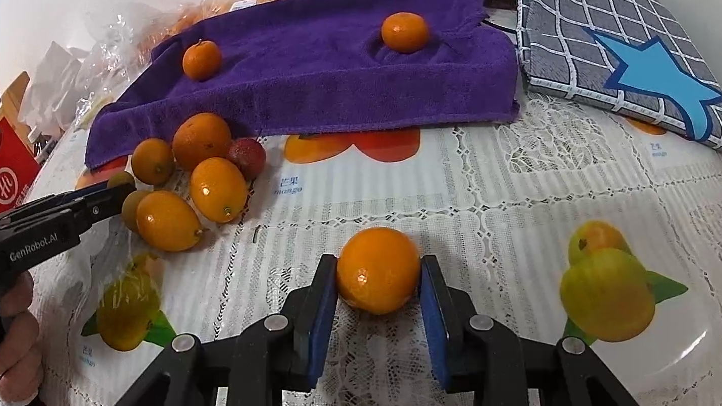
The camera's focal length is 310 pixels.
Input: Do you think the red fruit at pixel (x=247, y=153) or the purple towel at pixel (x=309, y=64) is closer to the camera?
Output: The red fruit
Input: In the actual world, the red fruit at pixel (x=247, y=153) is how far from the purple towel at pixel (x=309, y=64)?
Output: 12.1 cm
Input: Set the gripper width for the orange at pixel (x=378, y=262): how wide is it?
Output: 2.9 cm
